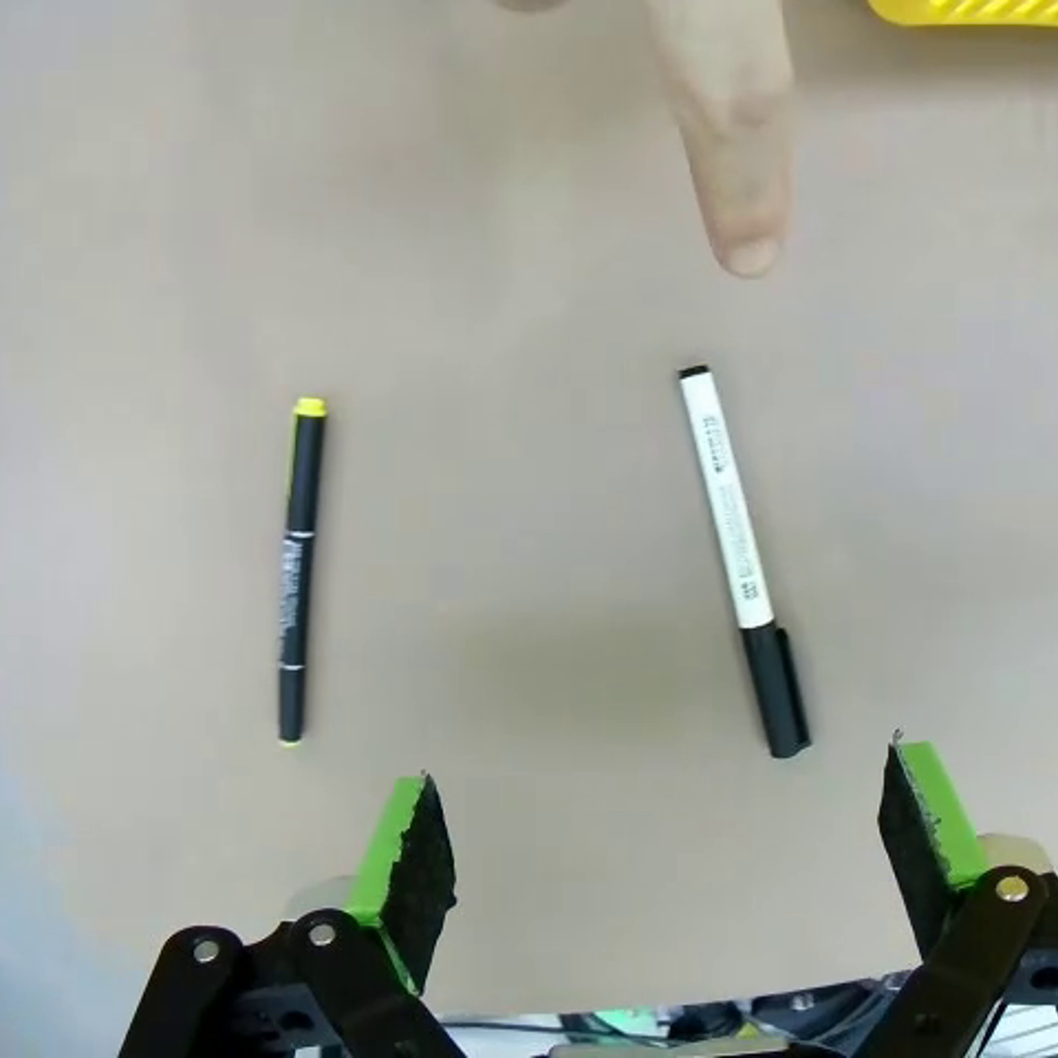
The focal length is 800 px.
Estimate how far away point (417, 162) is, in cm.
25.2
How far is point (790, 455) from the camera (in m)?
0.258
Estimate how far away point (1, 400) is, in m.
0.285
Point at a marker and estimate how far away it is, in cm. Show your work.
Location: (765, 640)
Endpoints: (695, 367), (794, 755)
Apparent span = √((794 − 695)² + (755 − 367)²) = 400 px
Real span ≈ 13.8 cm
Depth = focal length × real span ÷ apparent span = 800 × 13.8 ÷ 400 = 27.6 cm
